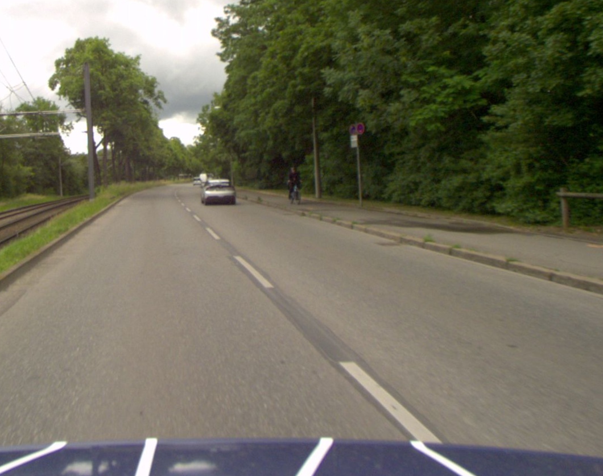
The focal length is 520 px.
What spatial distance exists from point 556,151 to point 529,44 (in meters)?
2.41

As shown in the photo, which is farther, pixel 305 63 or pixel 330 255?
pixel 305 63

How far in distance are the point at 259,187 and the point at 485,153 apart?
120 ft

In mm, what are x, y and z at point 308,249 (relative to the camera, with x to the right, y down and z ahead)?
(8, 257, 13094)

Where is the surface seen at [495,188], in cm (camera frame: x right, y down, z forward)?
(448, -131, 1469)

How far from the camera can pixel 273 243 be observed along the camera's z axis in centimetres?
1415

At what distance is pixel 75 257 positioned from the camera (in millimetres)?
10519

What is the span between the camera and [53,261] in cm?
986

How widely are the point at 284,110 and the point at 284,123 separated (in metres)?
0.55

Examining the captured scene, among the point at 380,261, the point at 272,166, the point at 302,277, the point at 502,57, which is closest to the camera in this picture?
the point at 302,277

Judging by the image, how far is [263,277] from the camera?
927 centimetres

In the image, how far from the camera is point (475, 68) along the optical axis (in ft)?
49.6

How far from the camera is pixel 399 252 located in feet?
41.3

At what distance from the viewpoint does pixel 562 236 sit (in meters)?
12.8

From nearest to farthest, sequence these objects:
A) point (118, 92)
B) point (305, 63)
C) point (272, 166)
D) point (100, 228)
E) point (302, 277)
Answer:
point (302, 277)
point (100, 228)
point (305, 63)
point (118, 92)
point (272, 166)

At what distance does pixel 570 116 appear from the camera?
1432 cm

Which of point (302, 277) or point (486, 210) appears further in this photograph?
point (486, 210)

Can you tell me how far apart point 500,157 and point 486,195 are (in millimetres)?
1336

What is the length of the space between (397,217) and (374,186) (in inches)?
131

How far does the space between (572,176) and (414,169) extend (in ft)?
18.6

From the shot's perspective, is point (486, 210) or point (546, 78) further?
point (486, 210)

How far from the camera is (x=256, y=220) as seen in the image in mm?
21284

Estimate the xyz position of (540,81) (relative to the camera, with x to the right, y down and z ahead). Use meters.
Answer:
(4.55, -3.22, 11.96)
